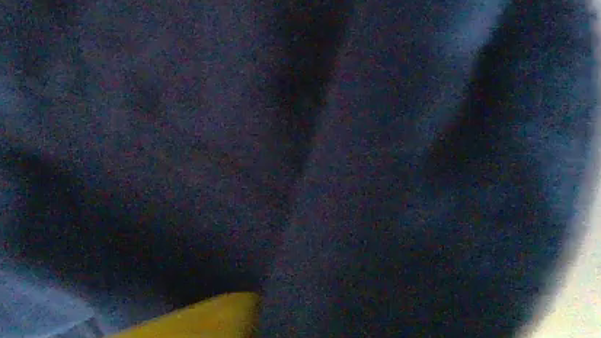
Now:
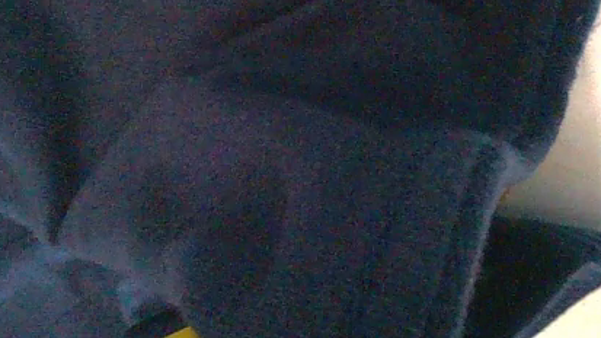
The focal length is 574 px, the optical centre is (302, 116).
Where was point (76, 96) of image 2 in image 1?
out of view
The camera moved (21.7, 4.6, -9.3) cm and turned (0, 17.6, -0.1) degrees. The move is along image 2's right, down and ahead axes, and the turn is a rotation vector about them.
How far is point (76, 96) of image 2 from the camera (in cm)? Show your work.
Match in image 1: out of view, so can't triangulate
Depth ≈ 14.3 cm
